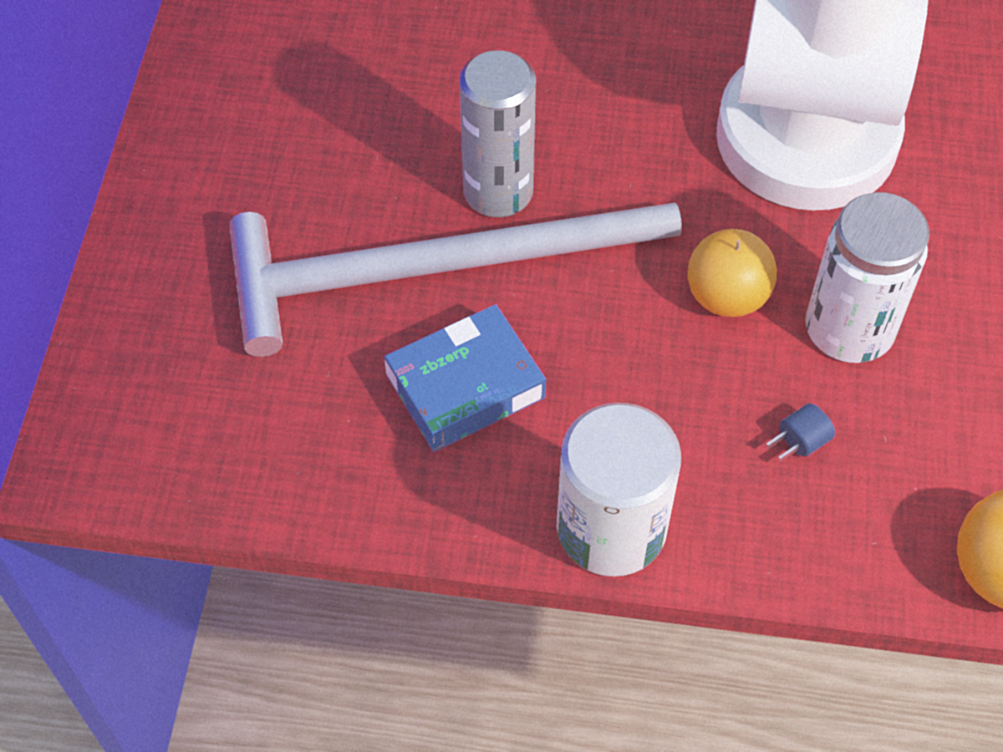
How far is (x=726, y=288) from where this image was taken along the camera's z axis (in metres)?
1.144

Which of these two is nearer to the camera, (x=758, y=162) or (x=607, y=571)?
(x=607, y=571)

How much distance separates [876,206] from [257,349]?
0.441m

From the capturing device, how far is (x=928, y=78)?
1.304 metres

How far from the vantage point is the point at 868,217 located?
107.9 cm

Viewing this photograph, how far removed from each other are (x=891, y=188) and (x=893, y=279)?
19.4cm

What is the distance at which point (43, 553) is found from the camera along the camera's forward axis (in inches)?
47.97

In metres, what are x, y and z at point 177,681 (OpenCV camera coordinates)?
(-0.331, 0.313, 1.666)

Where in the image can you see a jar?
[867,276]

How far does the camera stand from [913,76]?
1.123 metres

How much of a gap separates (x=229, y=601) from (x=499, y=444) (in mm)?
701

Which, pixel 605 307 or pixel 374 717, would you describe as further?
pixel 374 717

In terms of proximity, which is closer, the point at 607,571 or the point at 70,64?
the point at 607,571

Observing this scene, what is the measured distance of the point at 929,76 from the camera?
4.281ft

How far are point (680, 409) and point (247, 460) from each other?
30.5 cm

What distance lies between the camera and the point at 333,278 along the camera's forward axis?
118.2 centimetres

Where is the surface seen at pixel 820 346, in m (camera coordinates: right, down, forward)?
(0.228, -0.021, 1.163)

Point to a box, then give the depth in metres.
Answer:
[465,377], 1.129 metres

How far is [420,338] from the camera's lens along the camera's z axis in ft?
3.865
